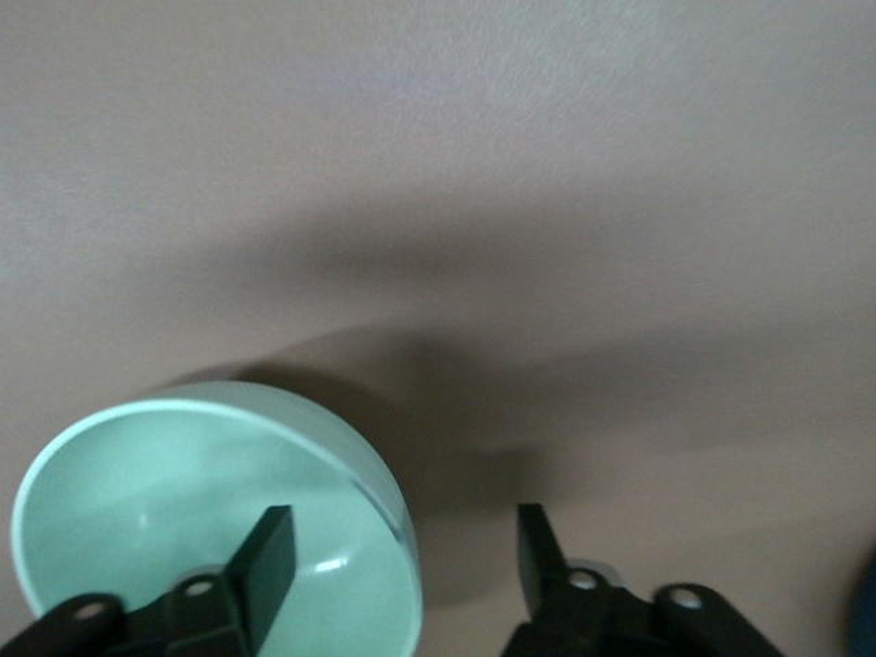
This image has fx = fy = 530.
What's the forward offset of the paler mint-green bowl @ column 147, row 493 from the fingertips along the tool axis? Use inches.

1.8 in

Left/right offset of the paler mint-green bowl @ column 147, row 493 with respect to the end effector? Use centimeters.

10.6 cm to the left

